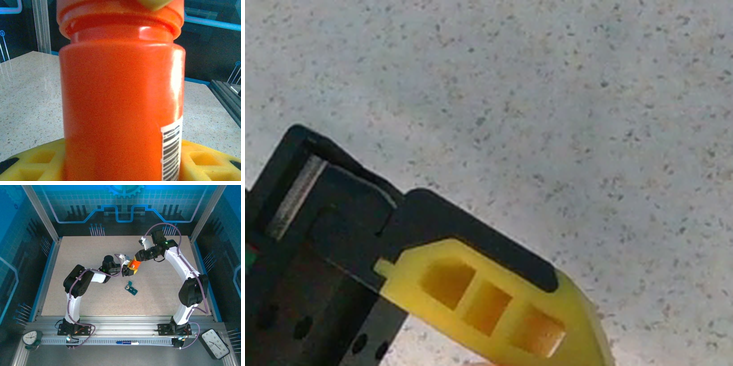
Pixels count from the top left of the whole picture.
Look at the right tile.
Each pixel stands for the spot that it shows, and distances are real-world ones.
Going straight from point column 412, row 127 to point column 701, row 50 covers 5.7 inches.
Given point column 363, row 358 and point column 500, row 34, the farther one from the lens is point column 500, row 34.
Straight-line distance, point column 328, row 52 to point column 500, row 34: 4.2 inches.
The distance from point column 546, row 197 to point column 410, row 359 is 4.0 inches.
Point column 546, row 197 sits 12.8 inches from the camera.
